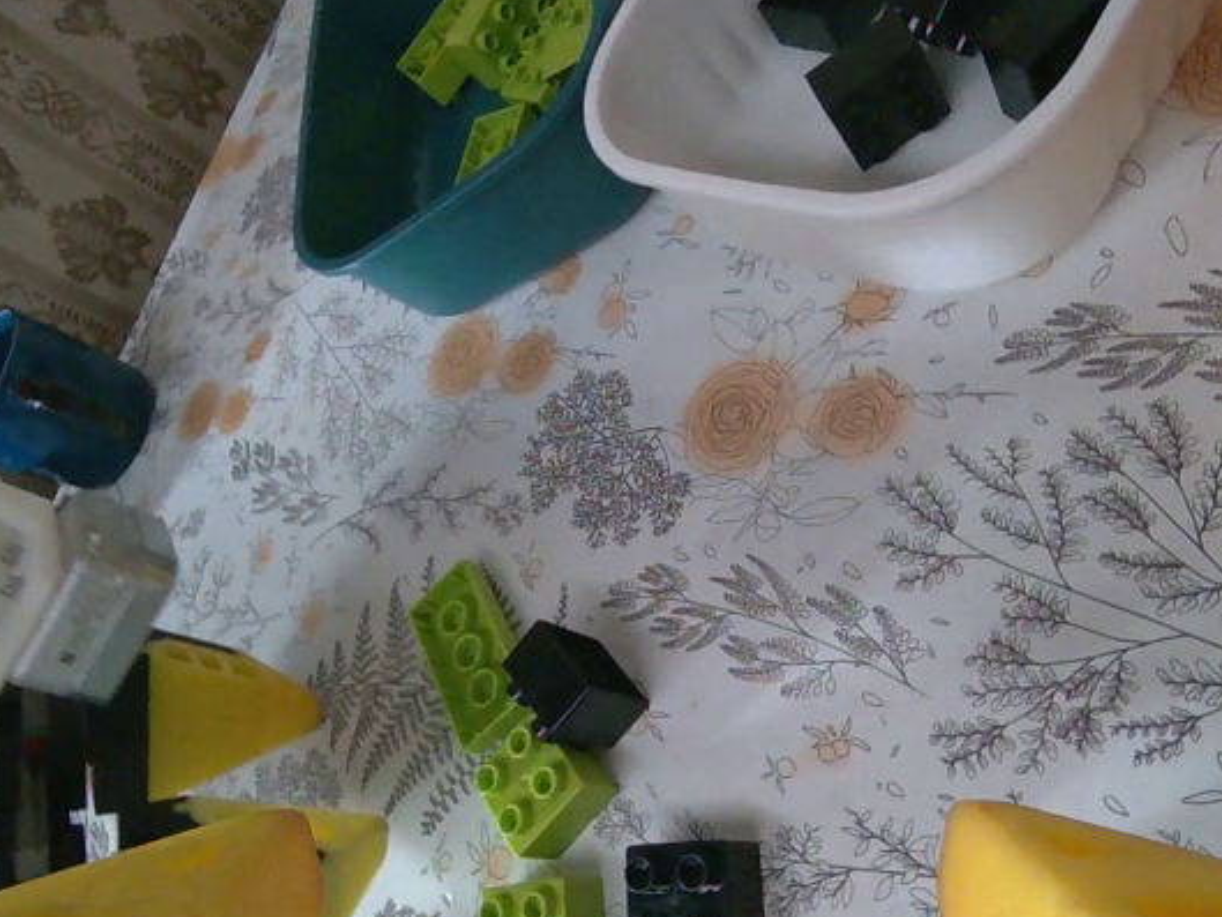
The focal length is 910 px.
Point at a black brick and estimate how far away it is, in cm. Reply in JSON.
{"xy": [694, 901], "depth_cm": 22.9}
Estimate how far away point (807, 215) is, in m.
0.228
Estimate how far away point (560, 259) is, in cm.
36.8
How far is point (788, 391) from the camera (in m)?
0.289
